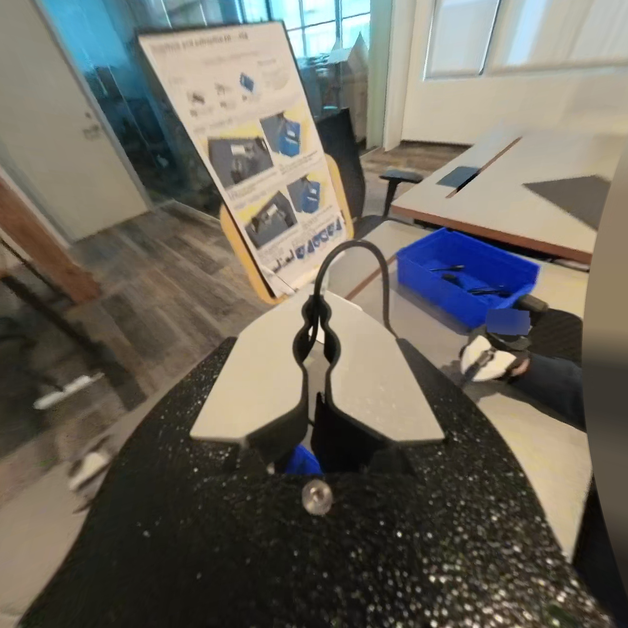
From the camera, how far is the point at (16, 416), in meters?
1.459 m.
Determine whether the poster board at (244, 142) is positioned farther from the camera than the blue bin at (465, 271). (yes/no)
No.
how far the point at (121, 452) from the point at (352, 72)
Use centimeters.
467.5 cm.
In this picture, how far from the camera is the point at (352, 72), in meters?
3.439 m.
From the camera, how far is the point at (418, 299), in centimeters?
76.8 cm.
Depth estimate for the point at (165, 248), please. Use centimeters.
262.8 cm.
